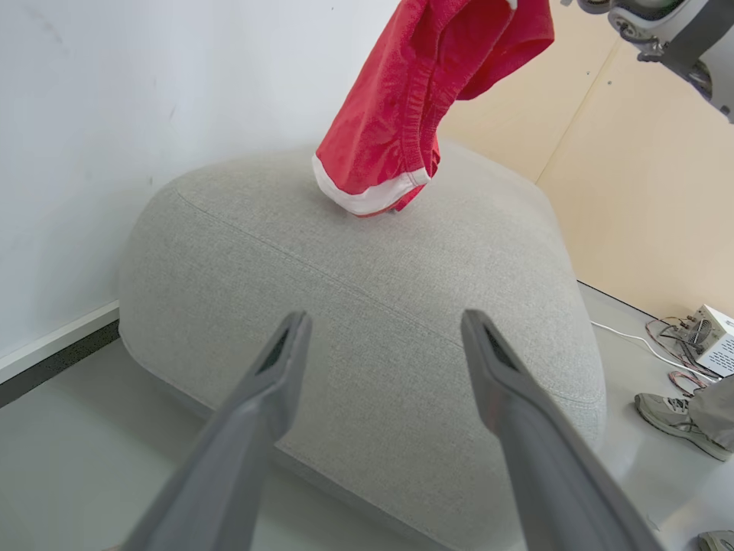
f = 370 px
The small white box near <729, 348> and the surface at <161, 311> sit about 170.7 cm from each other.
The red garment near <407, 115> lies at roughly 31.5 cm from the camera.
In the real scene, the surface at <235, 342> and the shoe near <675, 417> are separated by 106.2 cm, point to point.
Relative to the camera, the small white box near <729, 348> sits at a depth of 121.0 cm.
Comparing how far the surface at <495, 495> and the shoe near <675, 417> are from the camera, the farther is the shoe near <675, 417>.
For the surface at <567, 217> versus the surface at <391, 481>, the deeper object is the surface at <567, 217>.
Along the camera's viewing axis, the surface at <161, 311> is 40.8 cm out.
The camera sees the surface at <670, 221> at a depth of 134.6 cm.
